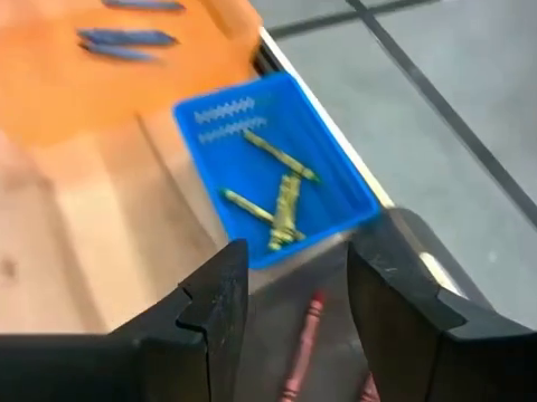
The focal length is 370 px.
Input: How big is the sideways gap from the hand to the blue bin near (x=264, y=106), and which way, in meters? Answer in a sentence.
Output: Measured sideways from the fingers, the position of the blue bin near (x=264, y=106) is 0.017 m left.
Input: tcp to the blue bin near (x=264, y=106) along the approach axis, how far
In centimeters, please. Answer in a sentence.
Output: Ignoring sideways offset, the blue bin near (x=264, y=106) is ahead of the fingertips along the gripper's pointing direction by 25.6 cm.
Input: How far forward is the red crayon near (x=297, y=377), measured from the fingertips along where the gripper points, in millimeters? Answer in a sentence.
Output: Along the tool axis, the red crayon near (x=297, y=377) sits beyond the tool tip by 107 mm.
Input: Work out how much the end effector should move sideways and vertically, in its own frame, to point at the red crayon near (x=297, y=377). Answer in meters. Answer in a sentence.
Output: To center the red crayon near (x=297, y=377) on the tool axis, the gripper moves 0.008 m right and 0.162 m down.
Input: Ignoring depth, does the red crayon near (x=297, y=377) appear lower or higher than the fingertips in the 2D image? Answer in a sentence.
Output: The red crayon near (x=297, y=377) is lower in the 2D image.
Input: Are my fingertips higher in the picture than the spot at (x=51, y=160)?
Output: No.
